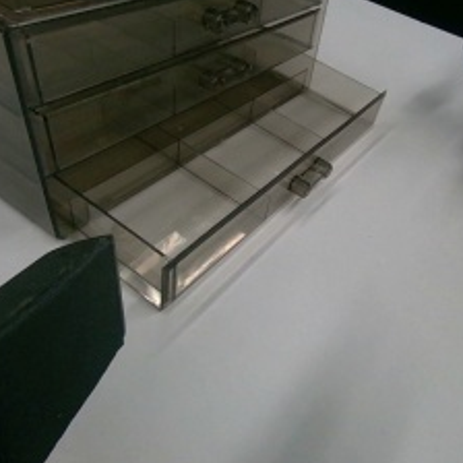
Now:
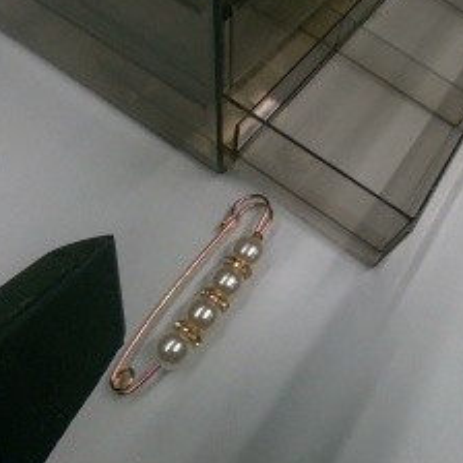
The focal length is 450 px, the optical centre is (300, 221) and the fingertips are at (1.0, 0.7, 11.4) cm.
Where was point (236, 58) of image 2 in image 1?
[62, 150]
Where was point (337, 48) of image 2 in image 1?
[182, 164]
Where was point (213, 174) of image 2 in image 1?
[55, 239]
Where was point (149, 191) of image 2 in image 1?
[1, 250]
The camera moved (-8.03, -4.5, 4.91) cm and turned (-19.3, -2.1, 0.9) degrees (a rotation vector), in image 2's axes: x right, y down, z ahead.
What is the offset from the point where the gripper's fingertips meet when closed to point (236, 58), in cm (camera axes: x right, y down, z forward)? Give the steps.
Match in image 1: (62, 150)
Lens distortion: small
Corrected for the turn = (62, 150) rotated by (19.3, 2.1, -0.9) degrees = (54, -13)
Shift in x = 54 - 236 = -182 px
Pixels from centre = 54 - 300 = -246 px
Depth = (focal length * move right - pixels from centre * move ahead) / shift = (450 * (-8.03) - (-246) * 4.91) / (-182) = (-3613.5 - (-1207.86)) / (-182) = -2405.64 / (-182) = 13.2 cm
Right of the camera = (x - centre x) * depth / focal length = (236 - 300) * 13.2 / 450 = -1.9 cm
Down from the camera = (y - centre y) * depth / focal length = (58 - 221) * 13.2 / 450 = -4.8 cm
From the fingertips = (right, down, depth) - fingertips = (-1.9, -4.8, 13.2) - (1.0, 0.7, 11.4) = (-2.9, -5.5, 1.8) cm
Between the fingers? no
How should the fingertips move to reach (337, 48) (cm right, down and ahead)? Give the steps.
Match in image 1: (182, 164)
Lens distortion: small
Corrected for the turn = (182, 164) rotated by (19.3, 2.1, -0.9) degrees = (186, 0)
Shift in x = 186 - 337 = -151 px
Pixels from centre = 186 - 300 = -114 px
Depth = (focal length * move right - pixels from centre * move ahead) / shift = (450 * (-8.03) - (-114) * 4.91) / (-151) = (-3613.5 - (-559.74)) / (-151) = -3053.76 / (-151) = 20.2 cm
Right of the camera = (x - centre x) * depth / focal length = (337 - 300) * 20.2 / 450 = 1.7 cm
Down from the camera = (y - centre y) * depth / focal length = (48 - 221) * 20.2 / 450 = -7.8 cm
From the fingertips = (right, down, depth) - fingertips = (1.7, -7.8, 20.2) - (1.0, 0.7, 11.4) = (0.7, -8.5, 8.8) cm
Between the fingers? no
